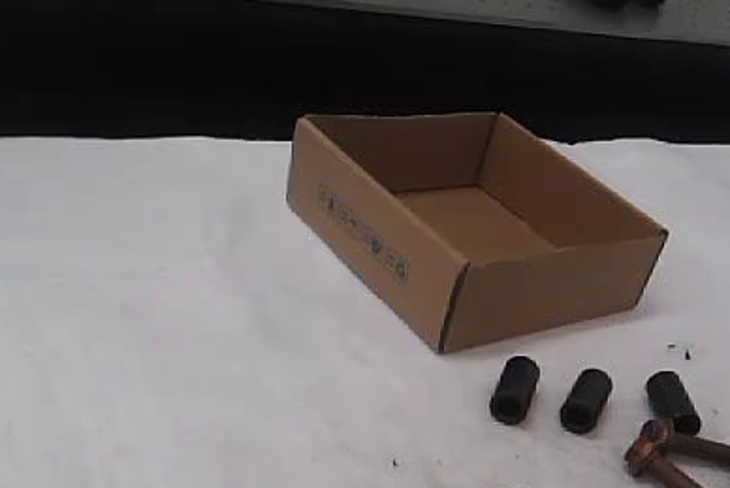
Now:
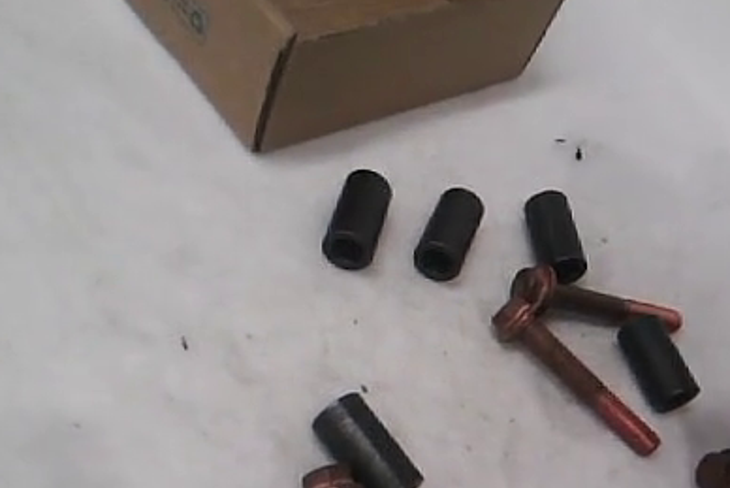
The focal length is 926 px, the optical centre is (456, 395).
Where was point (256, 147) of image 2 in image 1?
[441, 349]
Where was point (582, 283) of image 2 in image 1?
[699, 436]
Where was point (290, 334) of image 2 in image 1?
[469, 462]
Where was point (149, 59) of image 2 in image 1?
[366, 300]
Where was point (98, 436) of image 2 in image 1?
out of view
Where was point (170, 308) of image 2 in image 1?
[383, 442]
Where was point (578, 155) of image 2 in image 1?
[687, 356]
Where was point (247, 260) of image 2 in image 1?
[436, 416]
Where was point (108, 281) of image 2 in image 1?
[341, 425]
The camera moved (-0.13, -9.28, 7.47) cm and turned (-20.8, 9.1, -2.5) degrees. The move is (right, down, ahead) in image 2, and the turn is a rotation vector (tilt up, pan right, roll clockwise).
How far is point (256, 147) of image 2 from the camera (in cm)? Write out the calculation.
Same point in image 1: (441, 349)
Lens distortion: small
Corrected for the turn = (441, 349) rotated by (20.8, -9.1, 2.5) degrees = (293, -19)
Shift in y = -19 - 147 = -166 px
Pixels from centre = -19 - 395 = -414 px
Depth = (focal length * move down - pixels from centre * move ahead) / shift = (926 * (-9.28) - (-414) * 7.47) / (-166) = (-8593.28 - (-3092.58)) / (-166) = -5500.7 / (-166) = 33.1 cm
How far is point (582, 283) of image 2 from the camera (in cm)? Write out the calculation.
Same point in image 1: (699, 436)
Lens distortion: small
Corrected for the turn = (699, 436) rotated by (20.8, -9.1, 2.5) degrees = (559, 101)
Shift in y = 101 - 283 = -182 px
Pixels from centre = 101 - 395 = -294 px
Depth = (focal length * move down - pixels from centre * move ahead) / shift = (926 * (-9.28) - (-294) * 7.47) / (-182) = (-8593.28 - (-2196.18)) / (-182) = -6397.1 / (-182) = 35.1 cm
